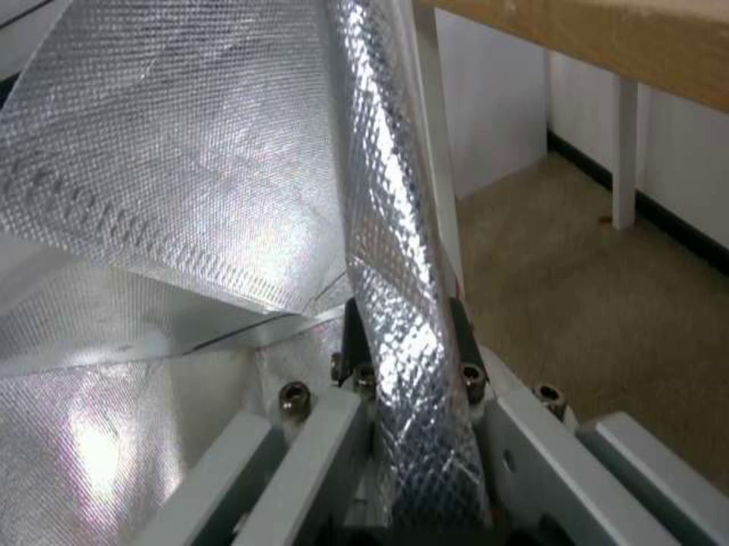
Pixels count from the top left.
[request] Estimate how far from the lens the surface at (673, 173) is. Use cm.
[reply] roughly 94.3 cm
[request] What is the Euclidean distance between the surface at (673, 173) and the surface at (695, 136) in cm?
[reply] roughly 9.9 cm
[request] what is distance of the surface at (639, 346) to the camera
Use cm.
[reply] roughly 84.5 cm
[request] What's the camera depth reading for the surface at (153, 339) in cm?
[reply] roughly 23.0 cm
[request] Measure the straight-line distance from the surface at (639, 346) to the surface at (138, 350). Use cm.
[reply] roughly 99.4 cm
